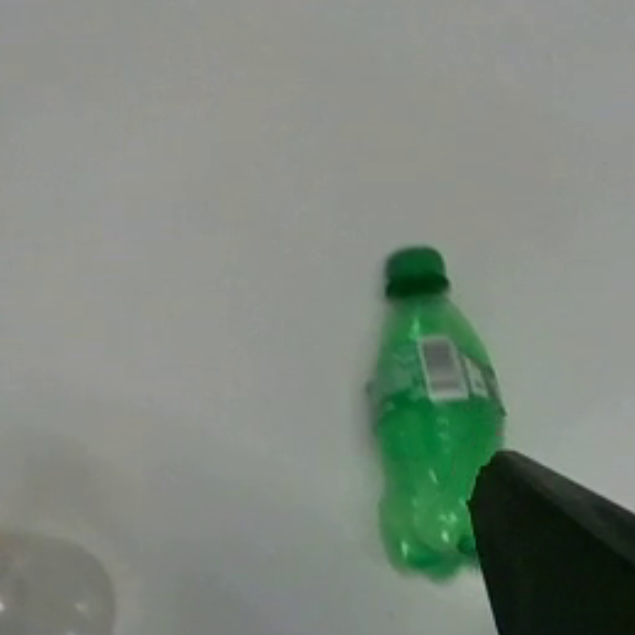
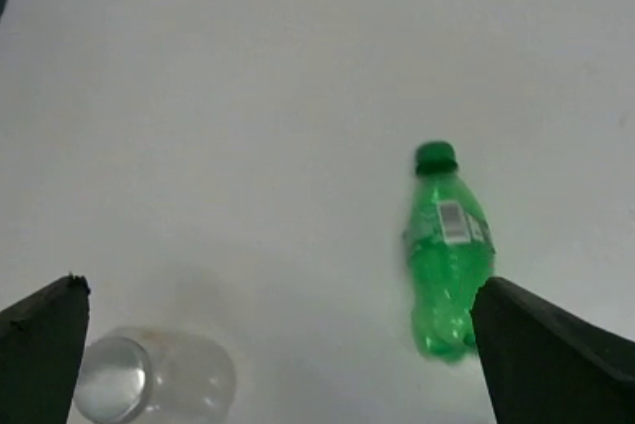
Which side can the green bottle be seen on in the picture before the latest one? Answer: Right
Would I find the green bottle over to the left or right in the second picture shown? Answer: Right
